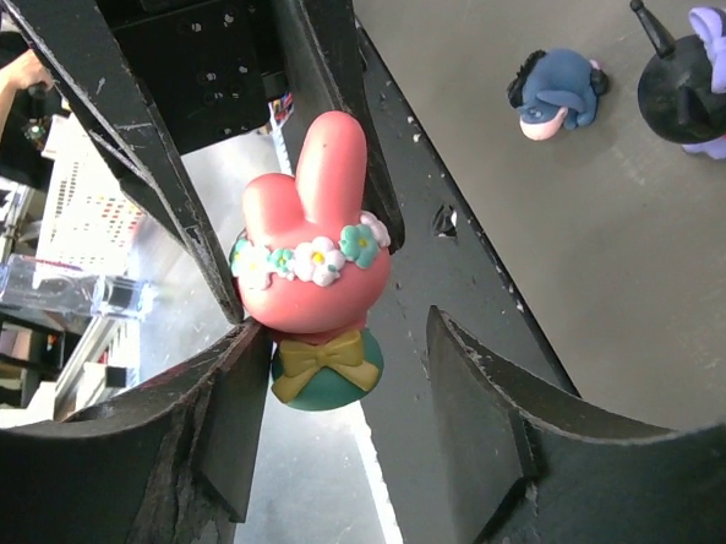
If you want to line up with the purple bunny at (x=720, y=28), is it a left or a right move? right
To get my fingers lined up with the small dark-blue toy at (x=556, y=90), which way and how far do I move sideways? right by 3.4 inches
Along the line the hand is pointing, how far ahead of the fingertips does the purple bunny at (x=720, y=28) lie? 2.4 inches
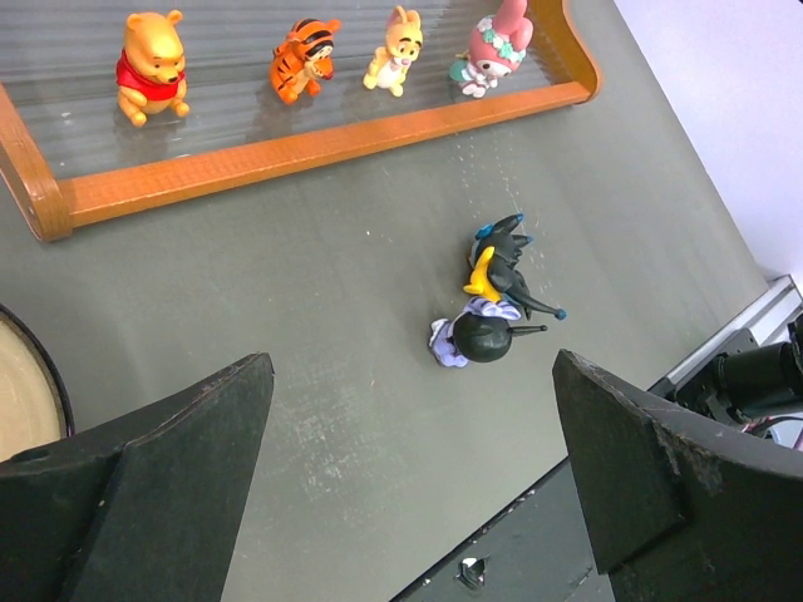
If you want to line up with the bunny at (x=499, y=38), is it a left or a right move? right
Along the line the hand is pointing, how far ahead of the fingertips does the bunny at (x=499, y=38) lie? 11.3 inches
